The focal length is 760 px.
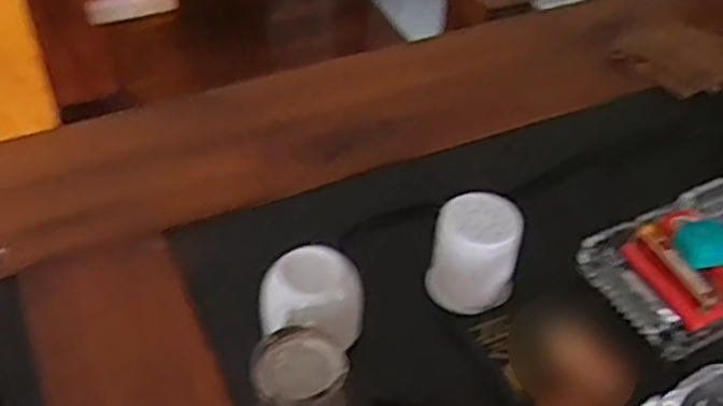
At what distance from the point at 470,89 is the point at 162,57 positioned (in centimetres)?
79.4

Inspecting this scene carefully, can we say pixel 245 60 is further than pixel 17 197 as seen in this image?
Yes

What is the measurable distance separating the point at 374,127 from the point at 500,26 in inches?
9.13

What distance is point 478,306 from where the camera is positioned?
64.4 cm

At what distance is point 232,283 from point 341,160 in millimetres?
170

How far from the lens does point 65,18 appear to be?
103.3 cm

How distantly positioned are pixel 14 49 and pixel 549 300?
48.78 inches

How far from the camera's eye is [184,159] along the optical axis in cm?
71.4

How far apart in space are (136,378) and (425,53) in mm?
500

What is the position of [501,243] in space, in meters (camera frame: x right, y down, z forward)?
(0.109, 0.031, 0.592)

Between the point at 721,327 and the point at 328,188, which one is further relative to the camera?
the point at 328,188

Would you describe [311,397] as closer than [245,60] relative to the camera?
Yes

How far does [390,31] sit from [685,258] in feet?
3.46

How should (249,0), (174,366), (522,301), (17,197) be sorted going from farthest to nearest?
(249,0) > (522,301) > (17,197) > (174,366)

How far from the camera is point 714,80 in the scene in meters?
0.86

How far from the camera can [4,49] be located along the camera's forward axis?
5.101 ft

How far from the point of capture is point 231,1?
1.45 m

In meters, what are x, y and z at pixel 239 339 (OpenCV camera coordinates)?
(-0.111, 0.125, 0.695)

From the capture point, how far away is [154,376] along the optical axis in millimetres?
574

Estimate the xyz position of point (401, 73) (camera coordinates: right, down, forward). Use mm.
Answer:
(46, -146, 862)

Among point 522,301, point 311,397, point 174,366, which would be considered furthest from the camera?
point 522,301

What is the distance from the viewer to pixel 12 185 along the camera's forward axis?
2.218 feet

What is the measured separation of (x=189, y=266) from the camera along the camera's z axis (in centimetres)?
68.6
